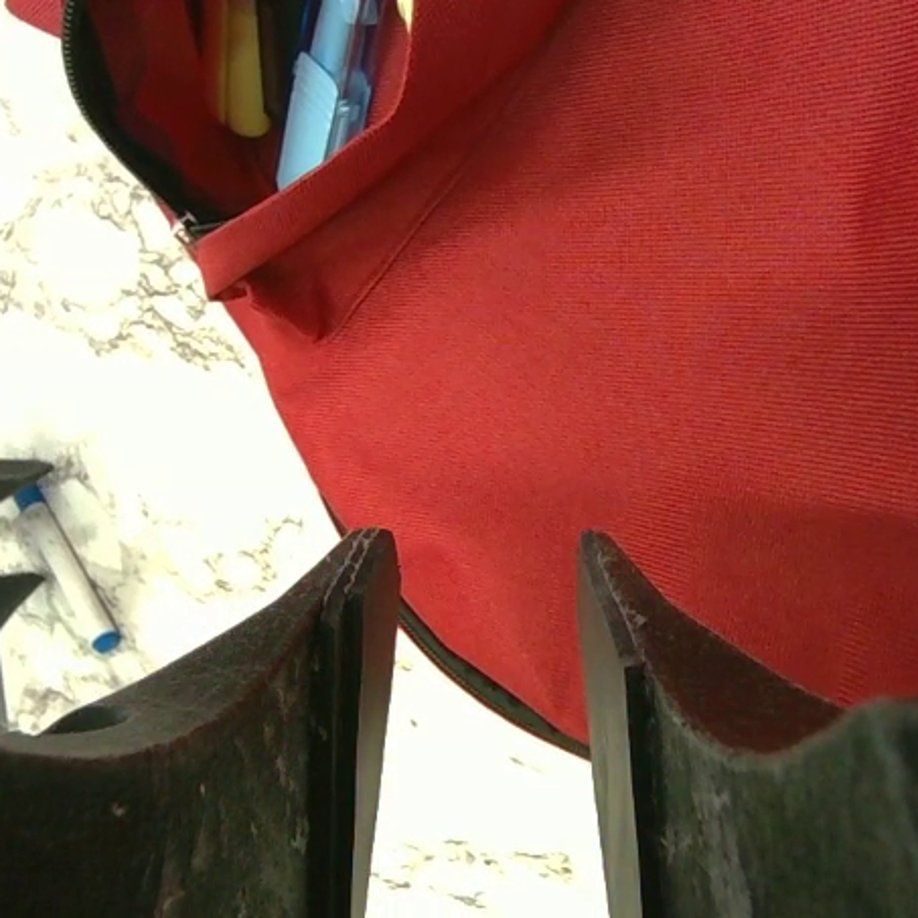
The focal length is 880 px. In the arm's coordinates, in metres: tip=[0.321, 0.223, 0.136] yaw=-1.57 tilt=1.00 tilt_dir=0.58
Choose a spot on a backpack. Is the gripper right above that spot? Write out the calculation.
Backpack: pixel (868, 351)
Where the gripper would land: (696, 495)
Offset right in the image: about 0.039 m
Offset up in the image: about 0.032 m
Image right, in the arm's axes = (cos(yaw), sin(yaw)) = (cos(-1.57), sin(-1.57)) = (0.001, -1.000)
Image up, in the arm's axes = (-sin(yaw), cos(yaw)) = (1.000, 0.001)
Move = offset right * image right + offset up * image up = 0.039 * (0.001, -1.000) + 0.032 * (1.000, 0.001) = (0.032, -0.039) m
Target = tip + move = (0.321, 0.223) + (0.032, -0.039) = (0.353, 0.184) m
Length of the move = sqrt(0.032^2 + (-0.039)^2) = 0.050 m
Lined up (within 0.02 m)? 0.050 >= 0.02, so no
